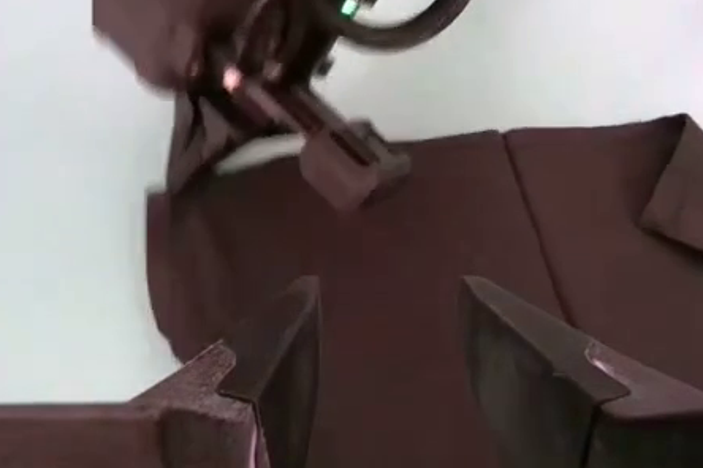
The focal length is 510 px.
Lateral offset, tool tip to the cloth at x=433, y=241?
right 44 mm
